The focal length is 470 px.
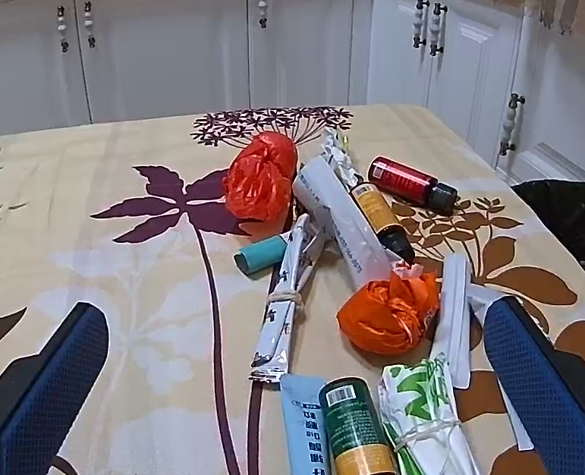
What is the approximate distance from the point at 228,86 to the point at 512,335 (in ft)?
3.86

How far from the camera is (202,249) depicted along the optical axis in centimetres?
30.7

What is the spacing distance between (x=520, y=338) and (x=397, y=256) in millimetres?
180

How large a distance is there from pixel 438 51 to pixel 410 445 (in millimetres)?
920

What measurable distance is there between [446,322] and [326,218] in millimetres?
94

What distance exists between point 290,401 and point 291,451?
28 millimetres

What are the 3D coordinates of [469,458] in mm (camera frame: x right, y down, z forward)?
(70, 91, 162)

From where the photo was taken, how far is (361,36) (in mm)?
1191

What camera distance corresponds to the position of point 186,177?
38.5cm

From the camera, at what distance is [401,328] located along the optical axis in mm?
223

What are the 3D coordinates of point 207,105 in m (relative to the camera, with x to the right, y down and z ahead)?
(-0.228, -0.349, 1.192)

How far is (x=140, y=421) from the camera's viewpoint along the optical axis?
0.20 m

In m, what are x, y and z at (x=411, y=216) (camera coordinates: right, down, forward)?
(0.088, -0.014, 0.337)

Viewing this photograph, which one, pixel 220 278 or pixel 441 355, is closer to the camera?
pixel 441 355

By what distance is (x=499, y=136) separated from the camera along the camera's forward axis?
79.5 centimetres

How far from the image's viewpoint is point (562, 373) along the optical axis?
0.08 m

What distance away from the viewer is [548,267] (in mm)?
285

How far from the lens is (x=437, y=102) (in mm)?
967

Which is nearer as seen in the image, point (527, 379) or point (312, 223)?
point (527, 379)

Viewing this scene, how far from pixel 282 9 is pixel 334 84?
0.890 ft

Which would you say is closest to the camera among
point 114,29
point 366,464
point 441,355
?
point 366,464

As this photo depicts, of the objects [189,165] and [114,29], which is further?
[114,29]

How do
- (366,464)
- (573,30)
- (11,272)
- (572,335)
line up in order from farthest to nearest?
(573,30) > (11,272) > (572,335) > (366,464)
